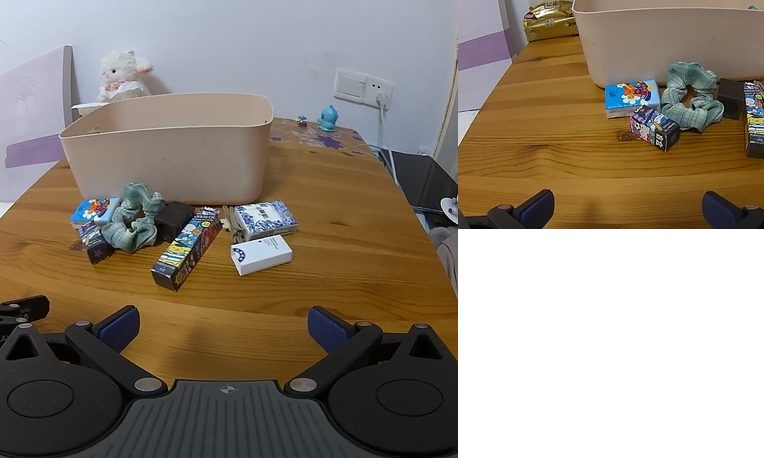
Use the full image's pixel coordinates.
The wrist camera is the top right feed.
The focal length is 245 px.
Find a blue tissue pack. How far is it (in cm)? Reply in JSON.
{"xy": [631, 97], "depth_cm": 28.8}
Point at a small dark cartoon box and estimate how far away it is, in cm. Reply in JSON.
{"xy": [655, 129], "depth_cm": 24.6}
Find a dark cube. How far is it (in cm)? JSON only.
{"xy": [730, 97], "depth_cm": 26.3}
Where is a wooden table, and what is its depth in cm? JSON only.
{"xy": [563, 163], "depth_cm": 25.5}
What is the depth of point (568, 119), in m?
0.304
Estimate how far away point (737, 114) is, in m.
0.275
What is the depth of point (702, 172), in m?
0.233
